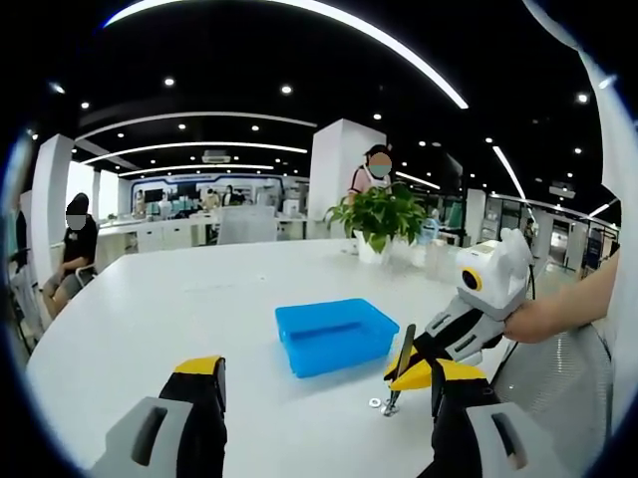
Query: Give the depth of the container at (x=335, y=335) relative to the camera. I need it in centimeters. Digits only.
Result: 36.4
Query: How far away from the viewer does the washer at (x=375, y=402) sit? I need it in centimeters. Digits only.
Result: 21.8
Query: Depth estimate for the tweezers at (x=399, y=366), please. I need it in centimeters. Digits only.
Result: 19.1
Query: How far is the potted plant at (x=385, y=224) from where the picture was taken? I need it in centimeters. Digits only.
Result: 74.2
Query: How far away from the viewer does the spot at (x=365, y=267) sit? I need it in centimeters. Digits only.
Result: 81.0
Query: How far from the camera would you say the spot at (x=268, y=279) is? I need it in centimeters. Digits only.
Result: 61.9
Query: Check which of the spot at (x=269, y=268) and the spot at (x=311, y=184) is farther from the camera.
Result: spot at (x=311, y=184)
